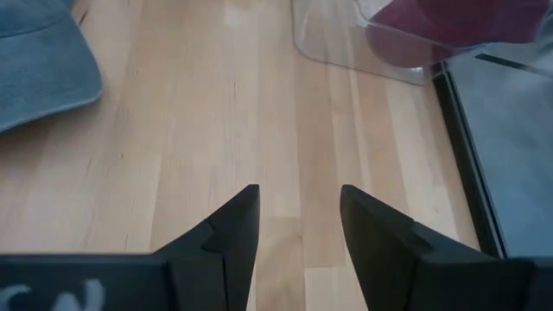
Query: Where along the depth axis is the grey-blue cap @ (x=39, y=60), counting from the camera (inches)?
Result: It's roughly 8.8 in from the lens.
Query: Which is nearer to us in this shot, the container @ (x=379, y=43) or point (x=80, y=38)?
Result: That's point (x=80, y=38).
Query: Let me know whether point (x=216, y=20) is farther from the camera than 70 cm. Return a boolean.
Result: False
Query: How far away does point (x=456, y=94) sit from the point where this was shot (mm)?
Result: It's about 419 mm away.
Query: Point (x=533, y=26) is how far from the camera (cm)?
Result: Roughly 29.7 cm from the viewpoint.
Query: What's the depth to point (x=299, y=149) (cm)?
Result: Point (x=299, y=149) sits about 31.6 cm away.
